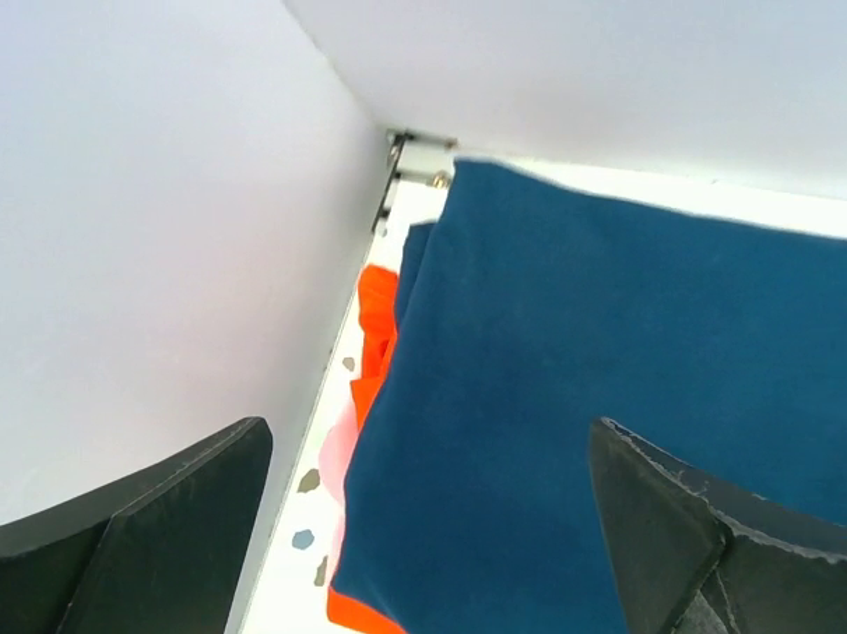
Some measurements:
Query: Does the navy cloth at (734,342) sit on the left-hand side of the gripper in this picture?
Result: No.
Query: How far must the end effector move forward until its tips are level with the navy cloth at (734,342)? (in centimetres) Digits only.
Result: 6.6
